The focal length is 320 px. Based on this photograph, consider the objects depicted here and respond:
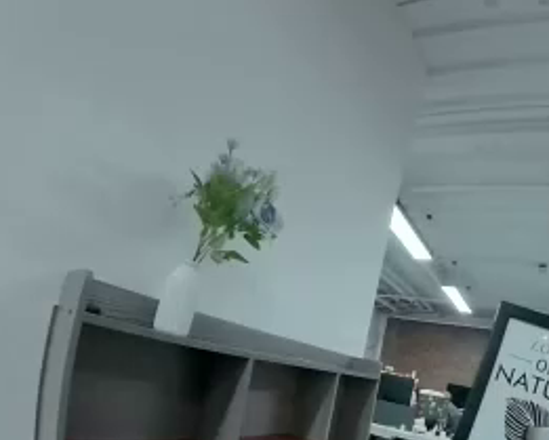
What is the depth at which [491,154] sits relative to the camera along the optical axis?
6.470 ft

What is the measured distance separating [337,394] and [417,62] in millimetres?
1671

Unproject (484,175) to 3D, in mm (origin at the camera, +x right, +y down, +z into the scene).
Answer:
(1545, -446, 2174)

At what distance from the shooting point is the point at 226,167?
590 millimetres

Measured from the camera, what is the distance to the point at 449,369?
12.063ft

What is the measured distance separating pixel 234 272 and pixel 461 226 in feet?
9.361

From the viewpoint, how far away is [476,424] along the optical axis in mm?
225

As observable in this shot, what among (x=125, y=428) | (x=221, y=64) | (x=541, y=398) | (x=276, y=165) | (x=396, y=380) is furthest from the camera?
(x=396, y=380)

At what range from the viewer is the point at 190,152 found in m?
0.703

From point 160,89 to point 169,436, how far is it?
2.162ft

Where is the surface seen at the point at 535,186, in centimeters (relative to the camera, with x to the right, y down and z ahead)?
(172.0, -37.3, 178.0)

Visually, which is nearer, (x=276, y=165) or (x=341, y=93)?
(x=276, y=165)

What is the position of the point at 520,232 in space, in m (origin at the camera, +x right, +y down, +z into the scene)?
(2.305, -0.036, 2.514)

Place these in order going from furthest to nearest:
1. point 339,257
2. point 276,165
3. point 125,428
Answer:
point 339,257 > point 276,165 > point 125,428

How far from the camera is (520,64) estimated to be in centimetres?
136.7

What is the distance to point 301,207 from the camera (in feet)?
3.051

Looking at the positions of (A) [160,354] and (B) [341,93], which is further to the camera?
(B) [341,93]

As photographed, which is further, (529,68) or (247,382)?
(529,68)

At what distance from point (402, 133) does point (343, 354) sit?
3.413 feet

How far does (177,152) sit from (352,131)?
656 mm

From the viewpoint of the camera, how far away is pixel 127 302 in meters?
0.569

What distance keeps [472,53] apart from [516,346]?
176.5 centimetres

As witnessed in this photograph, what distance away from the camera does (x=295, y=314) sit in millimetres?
870
